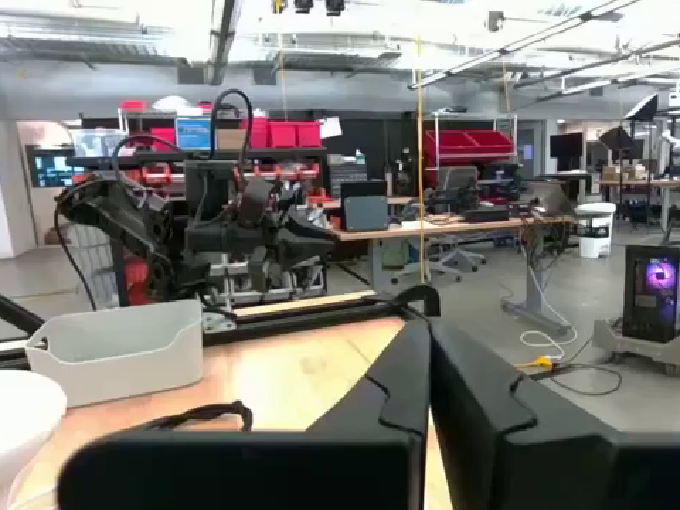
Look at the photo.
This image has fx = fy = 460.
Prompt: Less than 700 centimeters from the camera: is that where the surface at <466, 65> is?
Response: Yes.

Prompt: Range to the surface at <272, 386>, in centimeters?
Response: Looks like 58.5 centimeters.

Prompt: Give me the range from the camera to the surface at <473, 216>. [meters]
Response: 2.633 meters from the camera.

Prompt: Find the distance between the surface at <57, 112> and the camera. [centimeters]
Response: Approximately 497.6 centimeters.

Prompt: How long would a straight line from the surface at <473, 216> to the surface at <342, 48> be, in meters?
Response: About 3.007 meters, straight-line.

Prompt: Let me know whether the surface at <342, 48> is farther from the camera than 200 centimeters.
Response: Yes.

